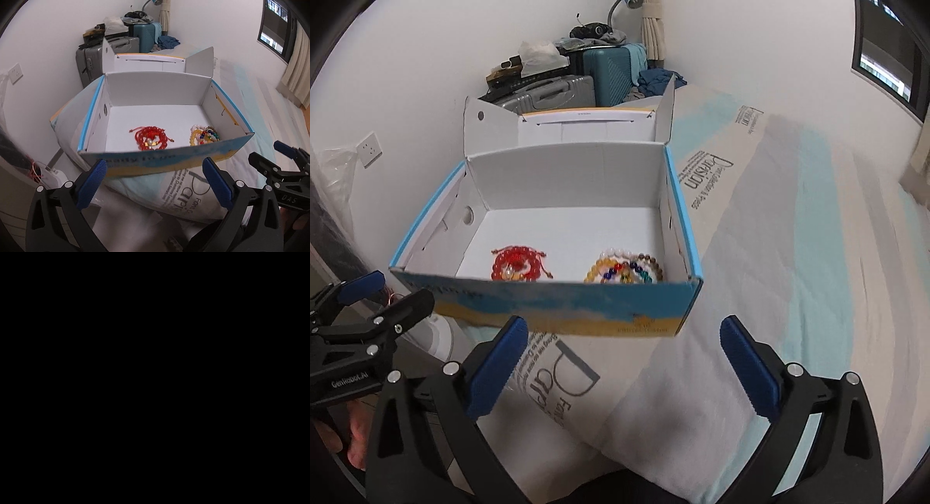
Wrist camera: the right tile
From this vantage point, how far off is point (690, 244) in m?

0.192 m

Let me know the depth of the bed at pixel (794, 240). Measure in m.

0.358 m

Determine the distance from the bed at pixel (794, 240) to point (486, 214). Measure in m.

0.578 m

